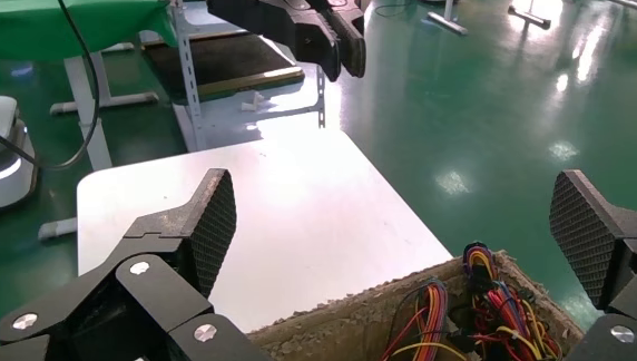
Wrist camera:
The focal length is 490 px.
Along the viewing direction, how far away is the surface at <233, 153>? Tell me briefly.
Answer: The surface at <233, 153> sits 1.11 m from the camera.
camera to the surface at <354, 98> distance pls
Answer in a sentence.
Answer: The distance between the lens and the surface at <354, 98> is 2.83 m.
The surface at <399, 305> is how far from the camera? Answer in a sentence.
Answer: Seen from the camera, the surface at <399, 305> lies at a depth of 0.44 m.
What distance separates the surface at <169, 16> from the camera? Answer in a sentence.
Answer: Along the camera's viewing axis, the surface at <169, 16> is 1.46 m out.
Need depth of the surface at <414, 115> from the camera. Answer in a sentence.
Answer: From the lens, the surface at <414, 115> is about 2.66 m away.
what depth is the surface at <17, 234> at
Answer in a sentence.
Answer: The photo places the surface at <17, 234> at a depth of 1.89 m.
